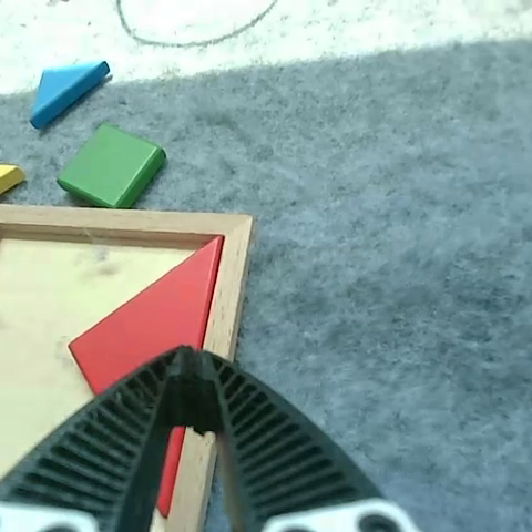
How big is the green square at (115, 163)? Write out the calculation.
Physical size ≈ 3.5 cm
Endpoints: (88, 200), (135, 137)
Size in pixels = √((135 − 88)² + (200 − 137)²) = 79 px
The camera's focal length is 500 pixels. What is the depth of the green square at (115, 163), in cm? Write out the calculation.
Depth = focal length × physical size / size in pixels = 500 × 3.5 / 79 = 22.2 cm
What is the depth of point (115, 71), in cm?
25.2
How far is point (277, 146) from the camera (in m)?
0.210
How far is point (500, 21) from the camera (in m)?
0.216
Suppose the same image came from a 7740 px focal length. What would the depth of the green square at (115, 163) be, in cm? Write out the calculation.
Depth = focal length × physical size / size in pixels = 7740 × 3.5 / 79 = 342.9 cm
